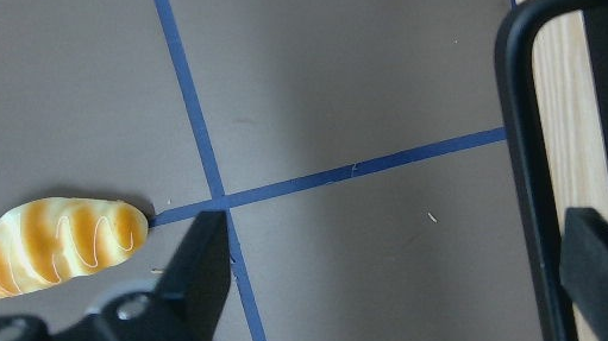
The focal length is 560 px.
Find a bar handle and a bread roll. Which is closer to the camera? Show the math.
Bar handle: pixel (524, 164), depth: about 15.8 cm
Bread roll: pixel (48, 245), depth: about 35.8 cm
Depths: 15.8 < 35.8
Closer to the camera: bar handle
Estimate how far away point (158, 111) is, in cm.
38.1
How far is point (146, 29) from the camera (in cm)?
37.3
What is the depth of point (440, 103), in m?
0.39
